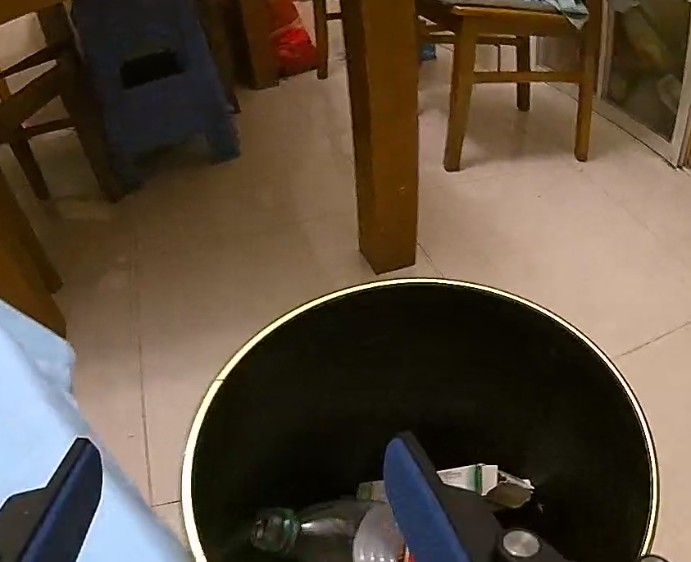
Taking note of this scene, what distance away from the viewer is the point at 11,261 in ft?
2.371

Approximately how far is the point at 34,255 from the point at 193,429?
930mm

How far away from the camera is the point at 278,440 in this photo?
313mm

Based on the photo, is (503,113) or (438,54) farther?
(438,54)

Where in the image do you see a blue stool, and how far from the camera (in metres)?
[152,72], 1.229 metres

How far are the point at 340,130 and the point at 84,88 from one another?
0.778m

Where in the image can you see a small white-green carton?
(473, 477)

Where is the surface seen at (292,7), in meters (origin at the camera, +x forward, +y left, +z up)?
(1.895, 0.171, 1.152)

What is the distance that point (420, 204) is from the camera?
119.9 cm

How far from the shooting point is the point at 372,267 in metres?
1.021

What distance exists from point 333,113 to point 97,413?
49.33 inches

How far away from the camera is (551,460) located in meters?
0.319

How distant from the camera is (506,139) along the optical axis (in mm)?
1452

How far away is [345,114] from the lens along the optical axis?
64.83 inches

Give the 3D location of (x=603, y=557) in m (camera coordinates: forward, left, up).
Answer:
(0.221, -0.152, -0.144)

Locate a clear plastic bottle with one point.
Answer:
[317,527]

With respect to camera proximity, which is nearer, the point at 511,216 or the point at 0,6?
the point at 0,6

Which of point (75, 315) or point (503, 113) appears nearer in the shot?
point (75, 315)

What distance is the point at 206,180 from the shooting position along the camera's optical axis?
1.358 m

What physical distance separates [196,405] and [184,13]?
1.002m
